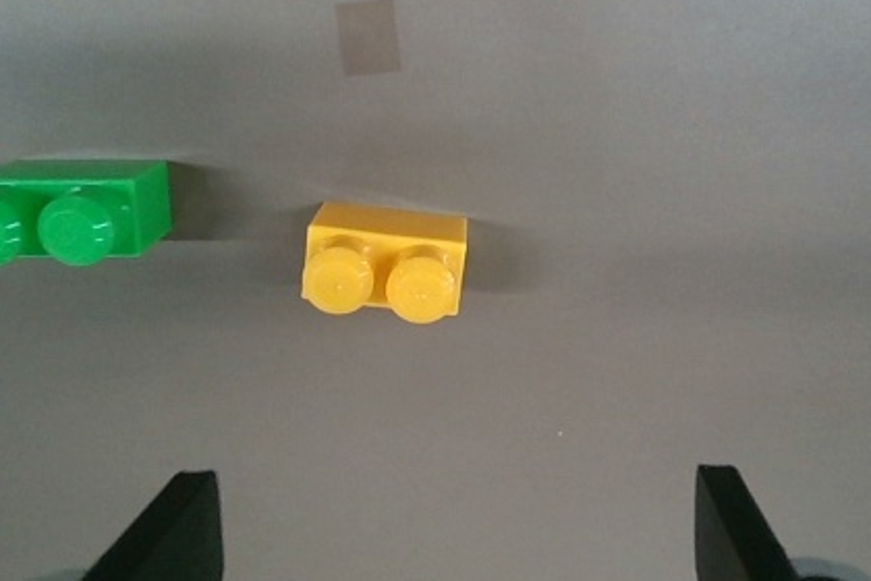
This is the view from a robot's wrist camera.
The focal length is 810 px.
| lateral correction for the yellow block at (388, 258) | Left. |
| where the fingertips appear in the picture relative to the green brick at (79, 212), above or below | Below. |
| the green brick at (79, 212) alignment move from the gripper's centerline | Left 14.3 cm, up 4.0 cm. |
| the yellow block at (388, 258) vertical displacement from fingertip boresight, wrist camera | Up 1.8 cm. |
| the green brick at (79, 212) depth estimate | 28.4 cm. |
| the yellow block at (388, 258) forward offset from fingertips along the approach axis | 15.3 cm. |
